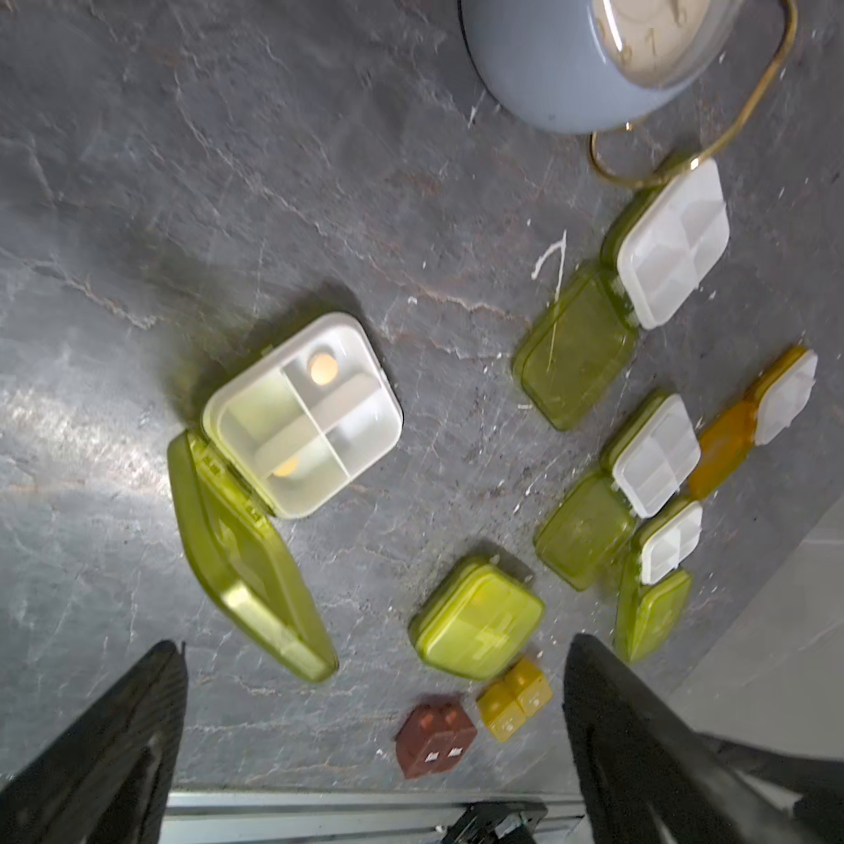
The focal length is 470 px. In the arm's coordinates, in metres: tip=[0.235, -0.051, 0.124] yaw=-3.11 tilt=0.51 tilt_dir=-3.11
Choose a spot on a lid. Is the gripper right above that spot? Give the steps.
Lid: pixel (575, 353)
Where the gripper would land: (245, 443)
Gap right in the image ≈ 0.175 m
Gap up in the image ≈ -0.003 m
Image right, in the arm's axes = (cos(yaw), sin(yaw)) = (cos(-3.11), sin(-3.11)) = (-1.000, -0.032)
Image up, in the arm's axes = (-sin(yaw), cos(yaw)) = (0.032, -1.000)
Move = gap right × image right + gap up × image up = 0.175 × (-1.000, -0.032) + (-0.003) × (0.032, -1.000) = (-0.175, -0.003) m
New position = tip + move = (0.235, -0.051) + (-0.175, -0.003) = (0.060, -0.054) m
Distance to move = √((-0.175)² + (-0.003)²) = 0.175 m
Lined up (within 0.02 m)? 0.175 ≥ 0.02, so no
